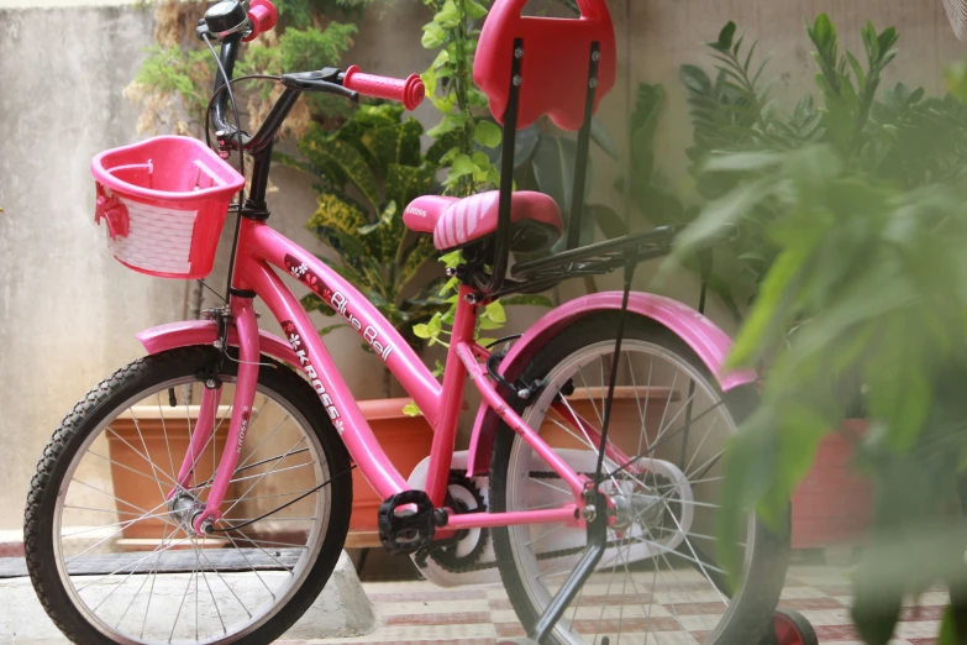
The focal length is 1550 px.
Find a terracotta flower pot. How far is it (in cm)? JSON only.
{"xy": [158, 456], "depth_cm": 339.9}
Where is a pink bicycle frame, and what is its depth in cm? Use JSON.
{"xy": [339, 393], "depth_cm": 237.2}
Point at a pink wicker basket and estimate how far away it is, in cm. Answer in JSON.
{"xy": [164, 204], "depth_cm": 223.1}
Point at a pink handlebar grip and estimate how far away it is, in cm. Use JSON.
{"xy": [387, 87], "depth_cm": 225.5}
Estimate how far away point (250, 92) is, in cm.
367.1
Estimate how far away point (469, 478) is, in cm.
230.7
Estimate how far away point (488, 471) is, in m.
2.294
